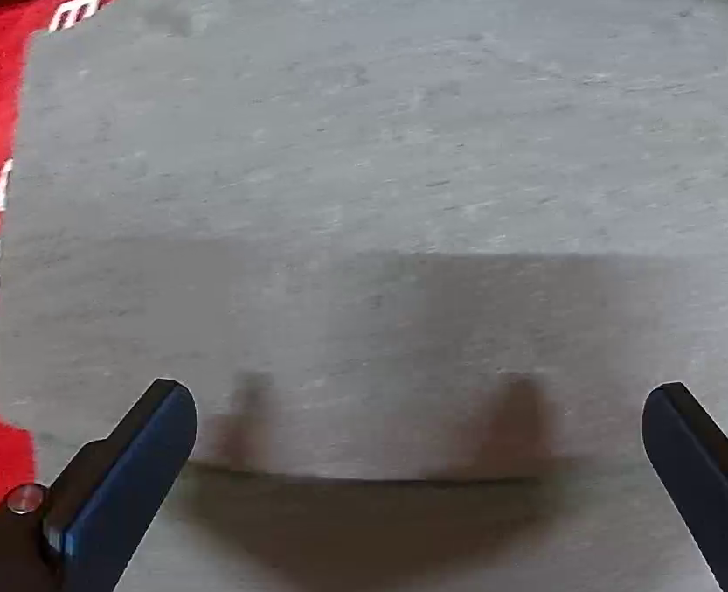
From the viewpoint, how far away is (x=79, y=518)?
0.074 m

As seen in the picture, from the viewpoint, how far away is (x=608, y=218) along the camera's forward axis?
170 mm

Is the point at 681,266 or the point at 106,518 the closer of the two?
the point at 106,518

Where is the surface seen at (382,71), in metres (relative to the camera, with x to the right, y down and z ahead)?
(0.006, -0.081, 0.183)

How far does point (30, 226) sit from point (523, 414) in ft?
0.611

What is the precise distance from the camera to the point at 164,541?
16.1 cm

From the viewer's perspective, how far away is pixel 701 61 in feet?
0.606

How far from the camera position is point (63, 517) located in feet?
0.239

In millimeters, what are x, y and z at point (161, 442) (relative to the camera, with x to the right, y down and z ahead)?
(-42, 31, 104)

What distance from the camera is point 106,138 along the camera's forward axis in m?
0.181

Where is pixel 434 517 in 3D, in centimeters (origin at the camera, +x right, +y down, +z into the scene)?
(2.1, 6.9, 15.8)

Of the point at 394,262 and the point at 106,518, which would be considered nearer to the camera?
the point at 106,518

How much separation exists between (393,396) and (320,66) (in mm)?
118

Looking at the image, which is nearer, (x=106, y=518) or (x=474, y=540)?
(x=106, y=518)

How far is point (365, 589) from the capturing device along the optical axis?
0.156 m

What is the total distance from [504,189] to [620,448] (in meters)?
0.095

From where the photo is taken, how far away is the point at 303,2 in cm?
19.2

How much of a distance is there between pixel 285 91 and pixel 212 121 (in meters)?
0.028

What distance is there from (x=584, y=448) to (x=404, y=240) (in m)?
0.089

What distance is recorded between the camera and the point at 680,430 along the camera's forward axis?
0.307ft

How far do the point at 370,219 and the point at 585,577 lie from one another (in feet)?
0.463
